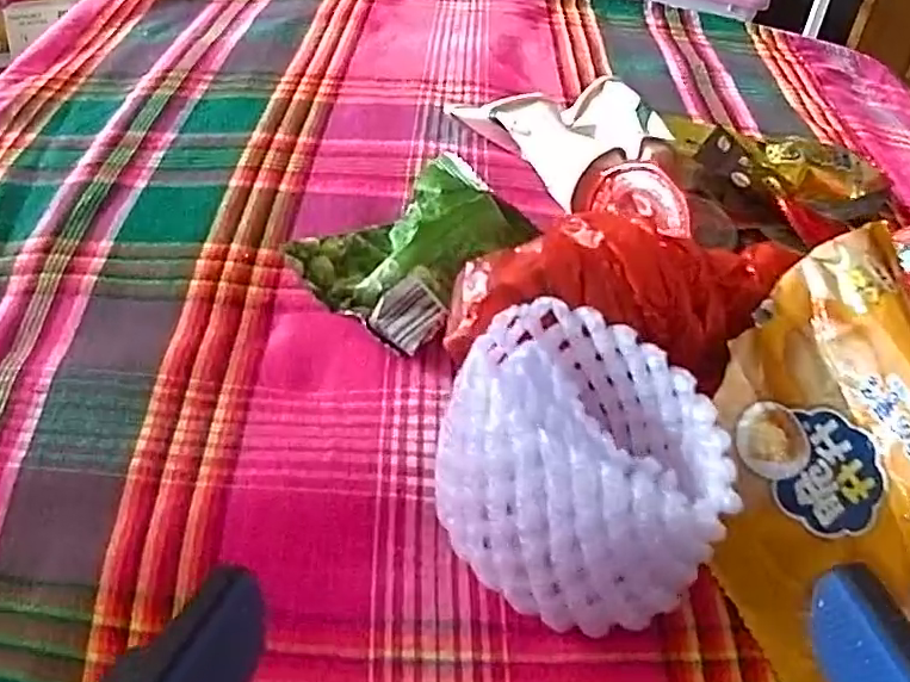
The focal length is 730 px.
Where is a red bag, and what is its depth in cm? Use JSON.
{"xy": [680, 293], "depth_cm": 19.8}
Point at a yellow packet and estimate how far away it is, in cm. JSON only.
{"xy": [846, 428], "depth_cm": 19.1}
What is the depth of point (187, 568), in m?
0.164
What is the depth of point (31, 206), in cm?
24.1
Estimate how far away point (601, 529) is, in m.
0.147
